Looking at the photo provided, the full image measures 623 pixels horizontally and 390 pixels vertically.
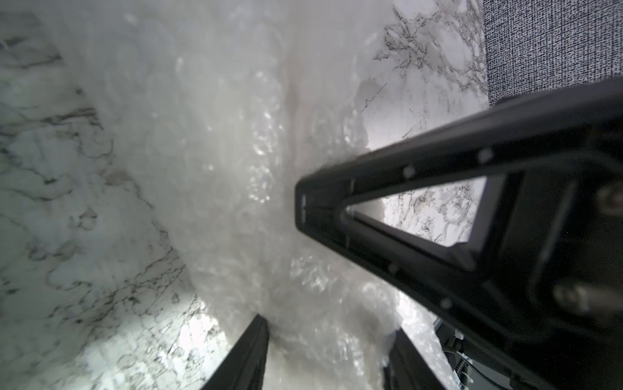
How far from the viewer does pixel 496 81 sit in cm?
45.7

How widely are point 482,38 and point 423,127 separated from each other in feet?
0.916

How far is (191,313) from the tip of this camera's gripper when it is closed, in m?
0.073

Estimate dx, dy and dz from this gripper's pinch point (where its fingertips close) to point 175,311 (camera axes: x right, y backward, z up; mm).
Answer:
(-75, -19, -6)

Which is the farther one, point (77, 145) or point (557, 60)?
point (557, 60)

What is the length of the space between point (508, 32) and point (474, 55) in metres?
0.150

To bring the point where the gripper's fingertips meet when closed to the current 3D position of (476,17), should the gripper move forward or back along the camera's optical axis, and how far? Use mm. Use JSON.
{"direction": "forward", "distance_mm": 273}

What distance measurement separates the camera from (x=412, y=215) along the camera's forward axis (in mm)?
258

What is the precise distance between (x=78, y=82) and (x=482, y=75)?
0.526 metres

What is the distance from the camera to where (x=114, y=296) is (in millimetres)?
100

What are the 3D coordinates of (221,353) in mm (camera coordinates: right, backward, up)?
(-56, -129, -86)

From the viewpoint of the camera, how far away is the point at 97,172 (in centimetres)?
9.5

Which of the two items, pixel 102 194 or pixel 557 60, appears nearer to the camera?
pixel 102 194

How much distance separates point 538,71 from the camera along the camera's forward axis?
41.1 centimetres

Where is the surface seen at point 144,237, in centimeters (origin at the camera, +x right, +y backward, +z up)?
(-8.4, -10.6, -1.8)

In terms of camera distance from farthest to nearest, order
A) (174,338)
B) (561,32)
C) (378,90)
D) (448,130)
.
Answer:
1. (561,32)
2. (378,90)
3. (174,338)
4. (448,130)

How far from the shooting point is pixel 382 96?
21.5cm

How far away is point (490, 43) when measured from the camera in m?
0.448

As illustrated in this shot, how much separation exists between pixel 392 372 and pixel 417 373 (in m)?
0.016

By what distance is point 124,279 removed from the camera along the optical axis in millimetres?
102

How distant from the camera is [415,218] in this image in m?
0.262

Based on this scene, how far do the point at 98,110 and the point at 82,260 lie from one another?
0.060 meters

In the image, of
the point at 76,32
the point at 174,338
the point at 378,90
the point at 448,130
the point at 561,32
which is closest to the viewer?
the point at 448,130

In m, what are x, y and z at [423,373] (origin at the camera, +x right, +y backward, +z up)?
(0.031, -0.062, -0.047)

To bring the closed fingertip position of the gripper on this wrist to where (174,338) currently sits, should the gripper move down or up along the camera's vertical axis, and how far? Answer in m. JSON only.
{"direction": "down", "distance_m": 0.019}

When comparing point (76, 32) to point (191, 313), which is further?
point (191, 313)

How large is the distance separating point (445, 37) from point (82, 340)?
43.4 centimetres
